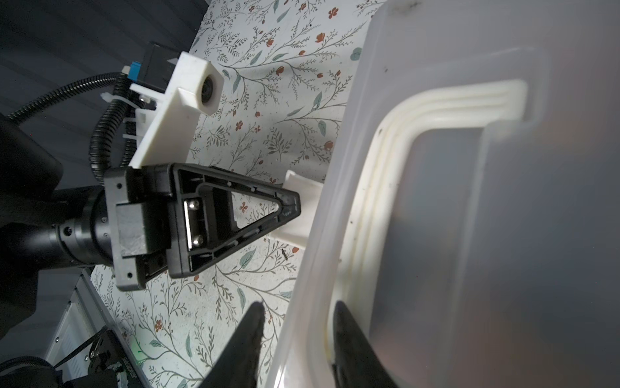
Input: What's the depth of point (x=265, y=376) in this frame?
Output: Roughly 23.2 centimeters.
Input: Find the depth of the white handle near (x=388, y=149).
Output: Roughly 10.0 centimeters.
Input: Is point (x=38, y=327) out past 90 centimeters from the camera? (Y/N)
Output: N.
